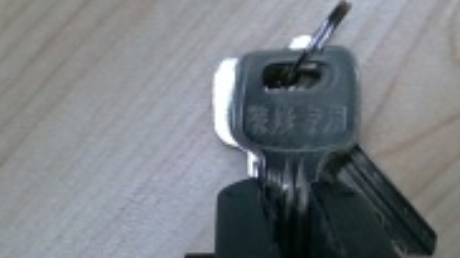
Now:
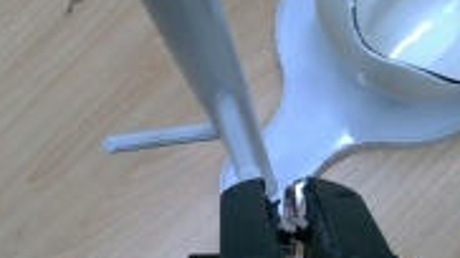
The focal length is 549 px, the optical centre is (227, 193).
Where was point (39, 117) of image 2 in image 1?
out of view
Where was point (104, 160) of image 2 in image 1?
out of view
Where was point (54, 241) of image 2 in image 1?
out of view
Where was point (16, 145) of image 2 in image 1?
out of view
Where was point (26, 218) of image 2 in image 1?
out of view
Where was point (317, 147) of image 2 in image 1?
out of view
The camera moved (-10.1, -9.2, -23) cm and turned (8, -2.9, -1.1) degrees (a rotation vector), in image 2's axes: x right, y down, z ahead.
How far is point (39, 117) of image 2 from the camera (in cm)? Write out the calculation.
Match in image 1: out of view, so can't triangulate
Estimated depth ~ 41.2 cm
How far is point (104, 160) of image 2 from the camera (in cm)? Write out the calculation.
Match in image 1: out of view, so can't triangulate
Estimated depth ~ 39.8 cm
